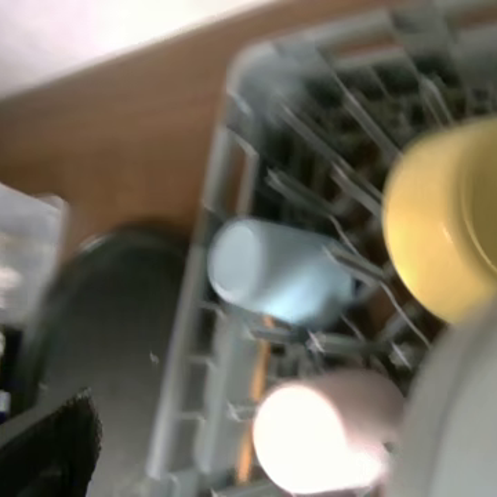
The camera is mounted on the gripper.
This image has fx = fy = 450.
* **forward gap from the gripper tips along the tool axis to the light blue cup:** 18.2 centimetres
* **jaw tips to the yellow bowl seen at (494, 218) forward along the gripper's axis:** 12.7 centimetres
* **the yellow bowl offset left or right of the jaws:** right: 8.6 centimetres
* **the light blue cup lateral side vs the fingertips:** left
